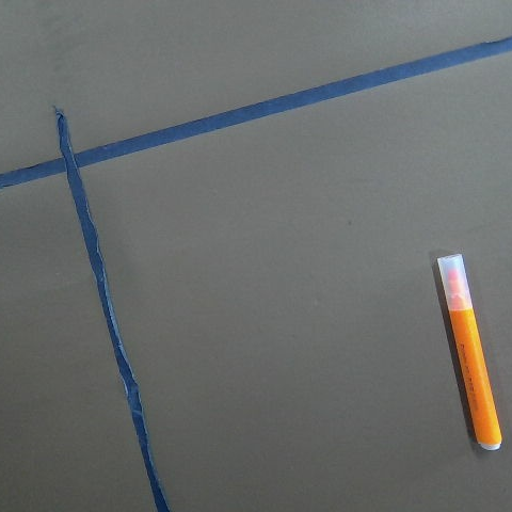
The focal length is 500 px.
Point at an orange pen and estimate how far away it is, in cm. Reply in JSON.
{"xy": [452, 272], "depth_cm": 33.4}
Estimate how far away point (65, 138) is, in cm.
34.2
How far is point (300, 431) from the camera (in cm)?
34.4
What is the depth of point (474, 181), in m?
0.334
